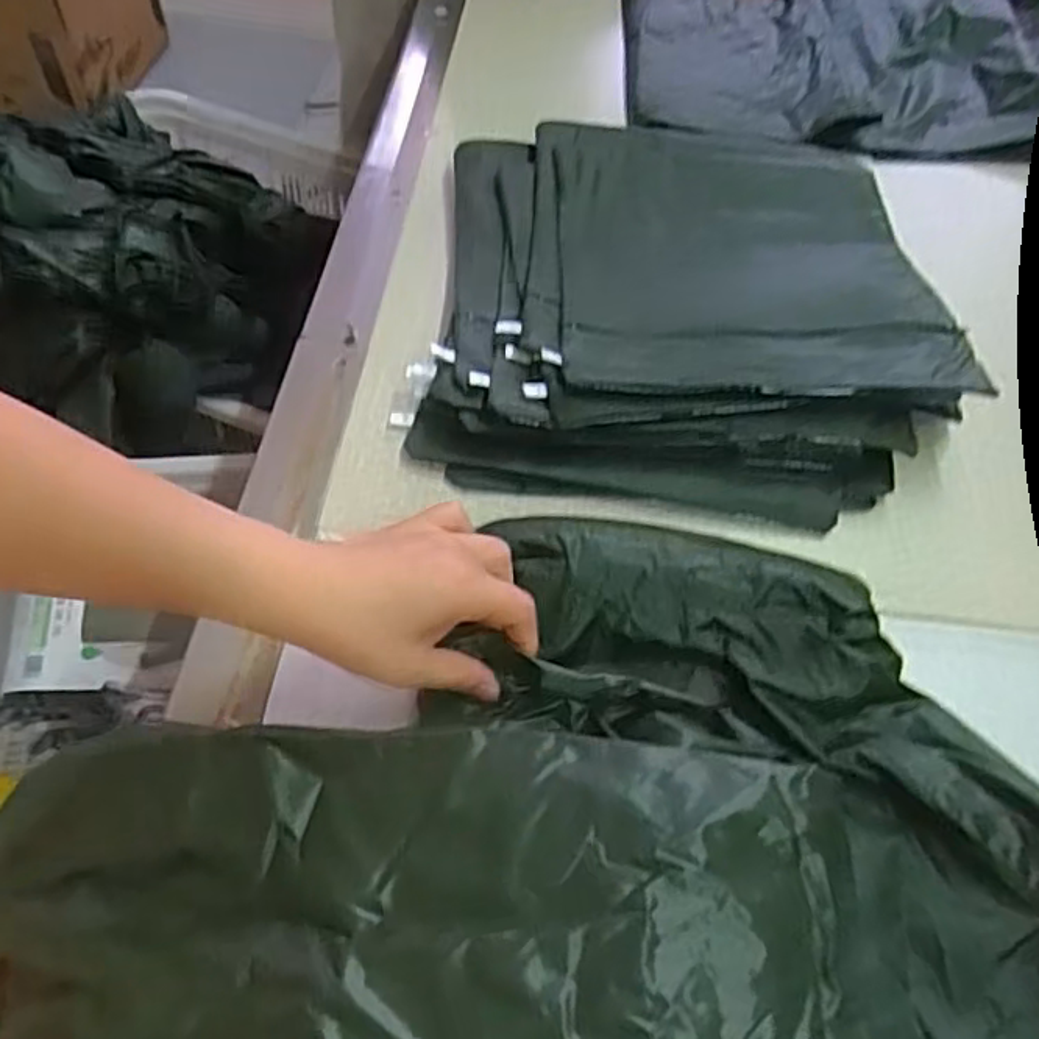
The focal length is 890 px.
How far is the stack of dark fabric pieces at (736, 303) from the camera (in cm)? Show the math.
Edge pixels: (449, 314), (995, 387)
Physical span ≈ 40.1 cm
Span in the image = sqrt((995 - 449)^2 + (387 - 314)^2) = 551 px
Depth = focal length * physical span / span in the image = 890 * 40.1 / 551 = 64.8 cm
